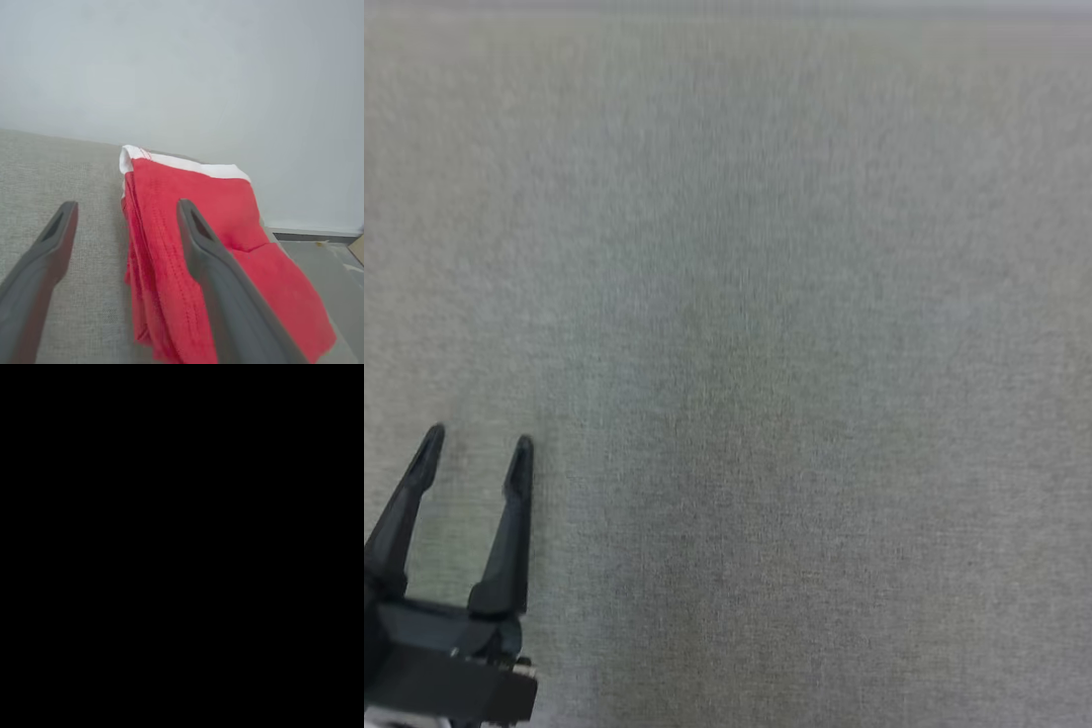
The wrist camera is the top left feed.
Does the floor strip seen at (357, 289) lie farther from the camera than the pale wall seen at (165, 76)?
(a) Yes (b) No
(a)
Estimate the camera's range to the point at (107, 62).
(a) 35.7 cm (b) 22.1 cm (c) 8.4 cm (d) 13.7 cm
(a)
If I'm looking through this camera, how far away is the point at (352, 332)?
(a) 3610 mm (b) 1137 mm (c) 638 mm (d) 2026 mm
(c)
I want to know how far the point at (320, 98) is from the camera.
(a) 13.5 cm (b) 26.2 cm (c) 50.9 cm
(c)
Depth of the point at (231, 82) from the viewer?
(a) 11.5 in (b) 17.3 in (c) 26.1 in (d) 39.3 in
(b)
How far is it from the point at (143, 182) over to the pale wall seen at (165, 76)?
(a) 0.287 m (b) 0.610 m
(a)
